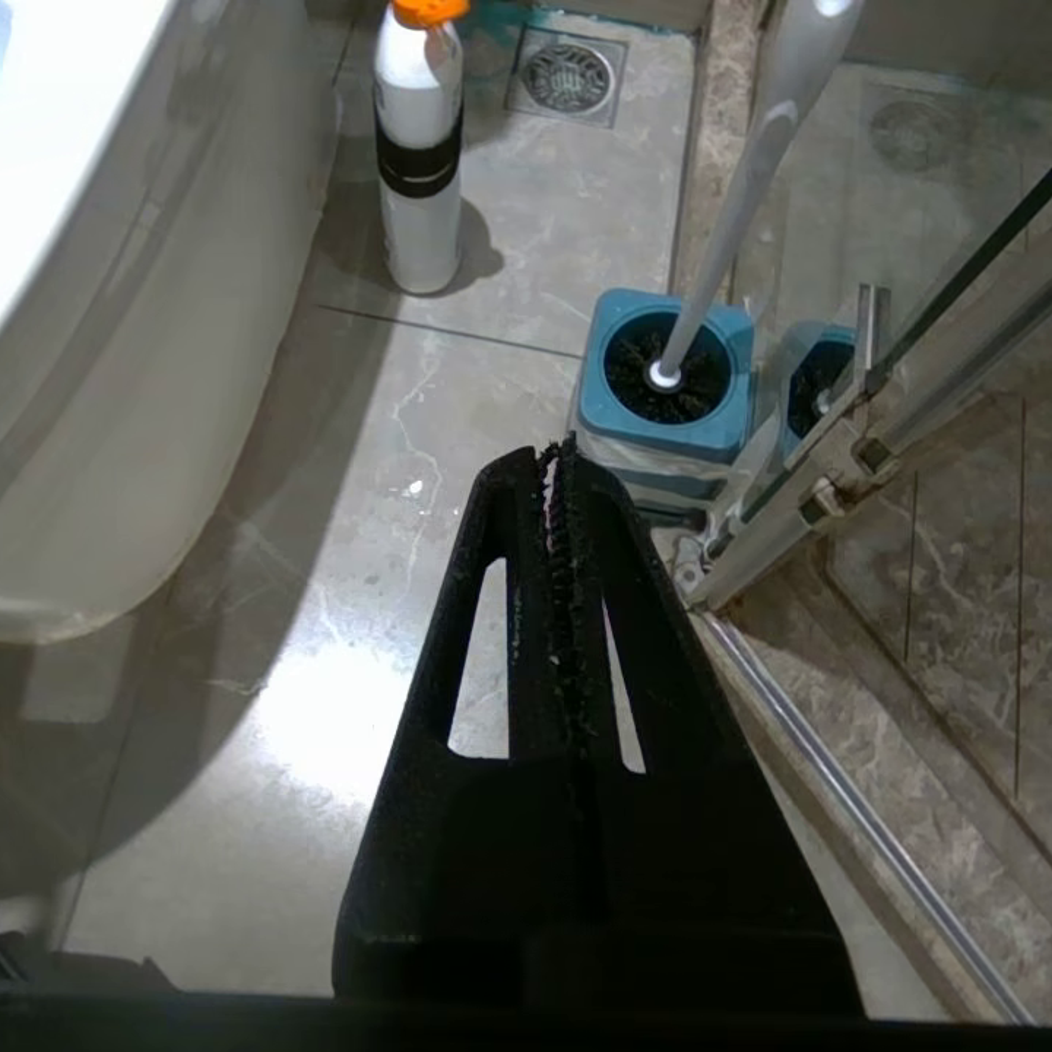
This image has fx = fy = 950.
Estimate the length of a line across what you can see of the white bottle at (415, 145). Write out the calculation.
True size ≈ 5.5 cm
Opposite edges: (378, 145), (459, 147)
Apparent size = √((459 − 378)² + (147 − 145)²) = 81 px
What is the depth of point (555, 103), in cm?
85.6
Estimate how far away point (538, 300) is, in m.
0.788
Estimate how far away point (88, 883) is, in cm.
64.8
